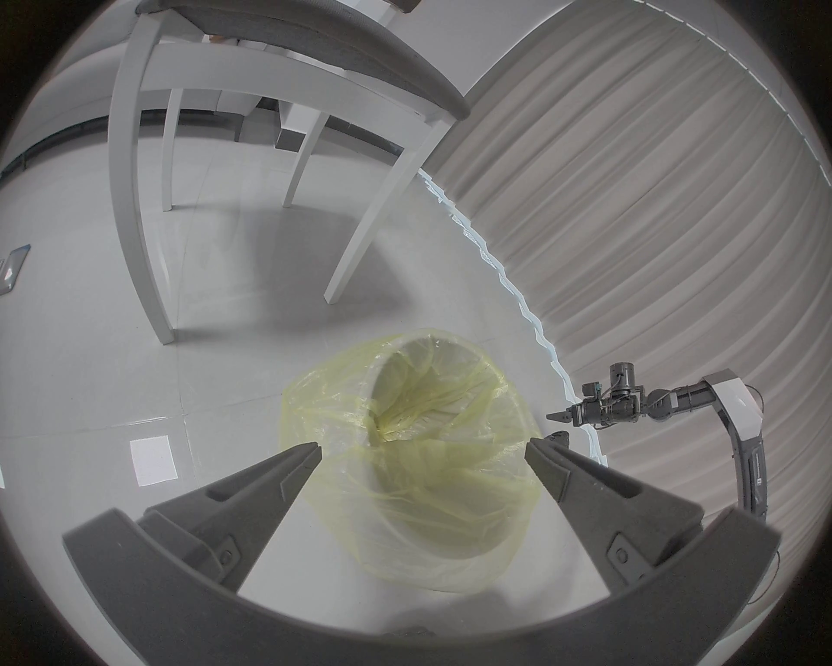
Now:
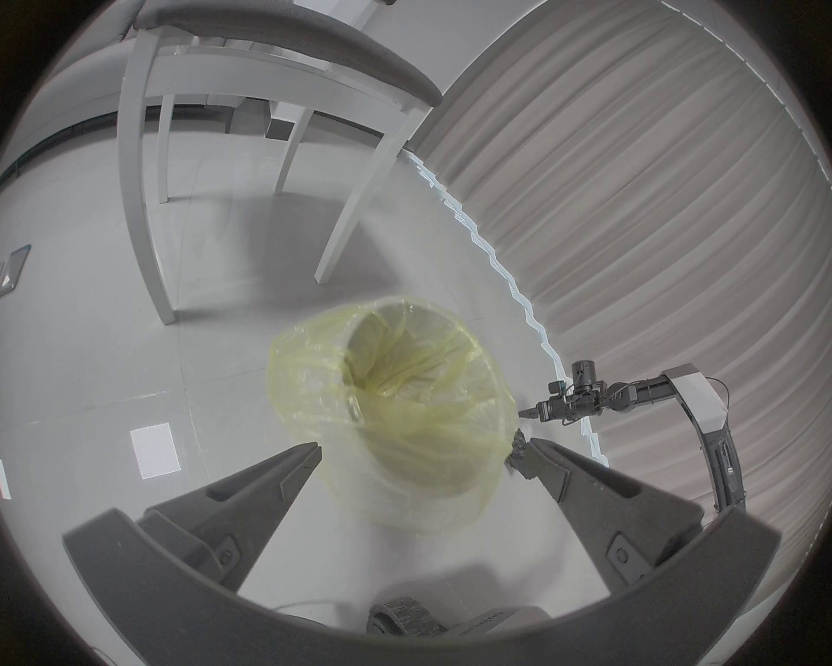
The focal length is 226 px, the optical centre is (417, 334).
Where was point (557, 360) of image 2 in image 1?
[566, 380]
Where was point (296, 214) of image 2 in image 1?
[305, 229]
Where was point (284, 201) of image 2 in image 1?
[293, 214]
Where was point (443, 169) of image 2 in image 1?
[452, 185]
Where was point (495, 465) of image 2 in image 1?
[526, 513]
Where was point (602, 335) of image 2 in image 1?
[612, 354]
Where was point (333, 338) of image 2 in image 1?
[355, 386]
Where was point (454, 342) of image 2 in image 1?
[479, 377]
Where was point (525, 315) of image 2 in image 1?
[535, 334]
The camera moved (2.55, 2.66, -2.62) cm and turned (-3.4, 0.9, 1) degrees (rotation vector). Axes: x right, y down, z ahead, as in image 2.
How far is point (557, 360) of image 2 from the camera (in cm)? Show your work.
Same point in image 1: (566, 380)
Lens distortion: too large to triangulate
Depth by eye ≈ 123.2 cm
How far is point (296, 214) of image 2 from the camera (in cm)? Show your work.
Same point in image 1: (305, 229)
Lens distortion: too large to triangulate
Depth by eye ≈ 56.5 cm
